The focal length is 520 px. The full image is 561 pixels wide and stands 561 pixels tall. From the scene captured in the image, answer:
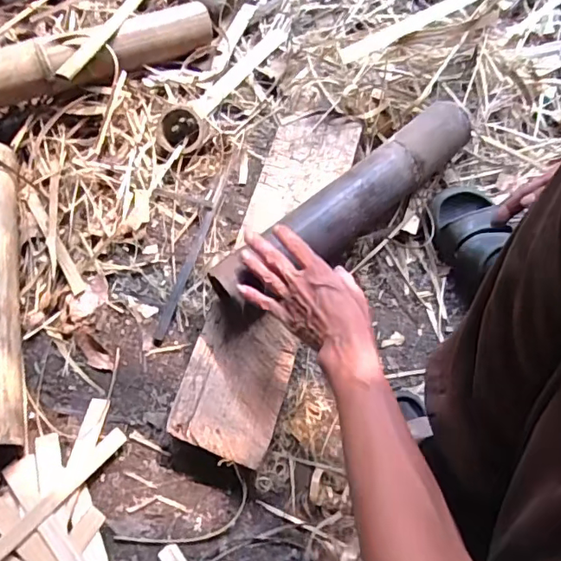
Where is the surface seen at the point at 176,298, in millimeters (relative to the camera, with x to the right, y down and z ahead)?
(-143, 24, 712)

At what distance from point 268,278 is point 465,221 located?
321 mm

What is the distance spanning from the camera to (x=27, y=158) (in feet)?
2.66

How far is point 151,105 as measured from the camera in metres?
0.83

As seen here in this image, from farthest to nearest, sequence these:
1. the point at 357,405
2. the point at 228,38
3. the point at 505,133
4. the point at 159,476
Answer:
the point at 228,38 → the point at 505,133 → the point at 159,476 → the point at 357,405

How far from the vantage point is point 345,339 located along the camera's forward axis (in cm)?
47.7

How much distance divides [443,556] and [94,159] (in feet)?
2.29

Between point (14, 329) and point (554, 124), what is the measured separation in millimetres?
836

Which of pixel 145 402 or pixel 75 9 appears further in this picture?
pixel 75 9

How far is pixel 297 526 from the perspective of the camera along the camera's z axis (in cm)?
60.5

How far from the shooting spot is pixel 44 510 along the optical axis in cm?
58.7

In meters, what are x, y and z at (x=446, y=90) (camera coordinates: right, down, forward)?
(0.249, -0.286, 0.799)

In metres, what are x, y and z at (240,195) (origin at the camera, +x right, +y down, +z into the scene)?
(-0.062, -0.129, 0.794)

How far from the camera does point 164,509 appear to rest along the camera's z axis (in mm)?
613

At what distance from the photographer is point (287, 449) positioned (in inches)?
25.04

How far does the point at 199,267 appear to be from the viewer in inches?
28.46

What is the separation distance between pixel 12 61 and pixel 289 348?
561 mm

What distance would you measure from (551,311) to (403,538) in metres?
0.18

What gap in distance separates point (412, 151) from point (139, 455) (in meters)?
0.52

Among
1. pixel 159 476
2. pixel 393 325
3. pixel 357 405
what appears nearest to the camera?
pixel 357 405

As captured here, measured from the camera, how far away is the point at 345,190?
2.151 feet

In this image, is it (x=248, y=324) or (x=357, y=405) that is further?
(x=248, y=324)
